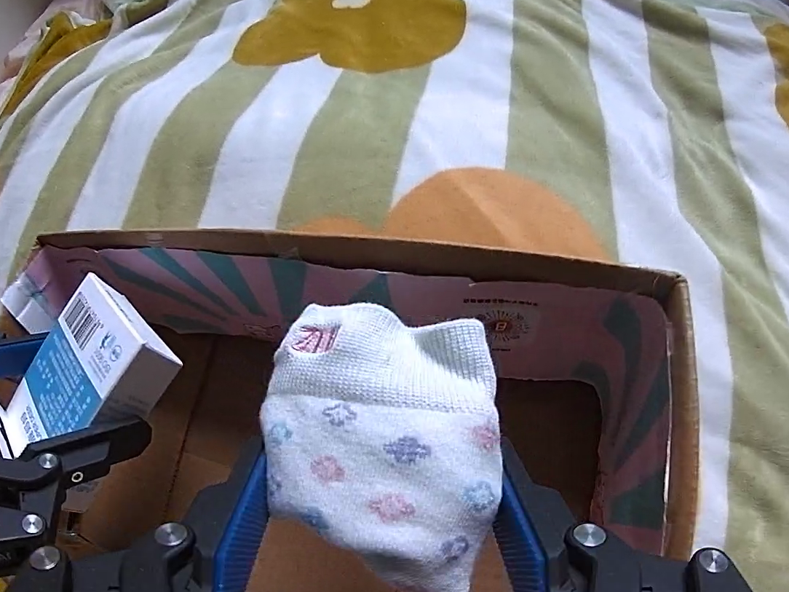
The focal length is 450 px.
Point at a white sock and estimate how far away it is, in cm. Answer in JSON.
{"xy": [381, 434], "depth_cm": 9.8}
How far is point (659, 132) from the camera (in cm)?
27.1
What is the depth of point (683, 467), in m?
0.10
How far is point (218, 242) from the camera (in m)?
0.17
